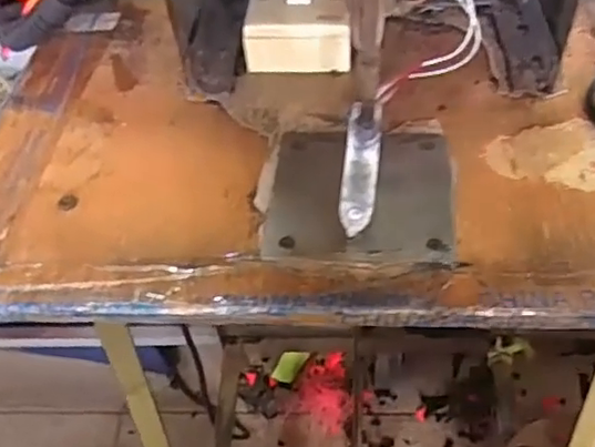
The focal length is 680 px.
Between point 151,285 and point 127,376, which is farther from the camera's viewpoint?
point 127,376

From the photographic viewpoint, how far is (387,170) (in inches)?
19.68

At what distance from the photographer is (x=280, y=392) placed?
1.210 m

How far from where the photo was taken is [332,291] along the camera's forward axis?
1.366ft

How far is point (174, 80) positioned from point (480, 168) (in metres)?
0.272

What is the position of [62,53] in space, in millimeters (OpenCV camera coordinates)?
(-214, -154, 649)

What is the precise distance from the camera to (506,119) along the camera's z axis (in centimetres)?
53.1

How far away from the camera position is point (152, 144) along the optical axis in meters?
0.535

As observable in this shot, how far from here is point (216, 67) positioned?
589 mm

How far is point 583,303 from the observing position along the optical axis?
0.399 meters

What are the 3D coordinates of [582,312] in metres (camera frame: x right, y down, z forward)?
(0.171, 0.053, 0.397)

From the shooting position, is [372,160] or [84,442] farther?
[84,442]

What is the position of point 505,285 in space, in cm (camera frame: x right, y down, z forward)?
(12.9, 3.9, 41.4)

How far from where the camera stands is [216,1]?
0.641m

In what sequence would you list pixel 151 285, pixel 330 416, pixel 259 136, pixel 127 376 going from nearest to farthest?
pixel 151 285, pixel 259 136, pixel 127 376, pixel 330 416

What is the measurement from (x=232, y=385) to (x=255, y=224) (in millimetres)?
609

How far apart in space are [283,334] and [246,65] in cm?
64.7

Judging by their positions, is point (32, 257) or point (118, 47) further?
point (118, 47)

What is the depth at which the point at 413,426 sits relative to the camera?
1.161 meters

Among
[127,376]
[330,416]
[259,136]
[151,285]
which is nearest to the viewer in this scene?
[151,285]

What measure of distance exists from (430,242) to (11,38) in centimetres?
41.3

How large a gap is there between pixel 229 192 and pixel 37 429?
0.875m

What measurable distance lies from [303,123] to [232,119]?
2.25 inches
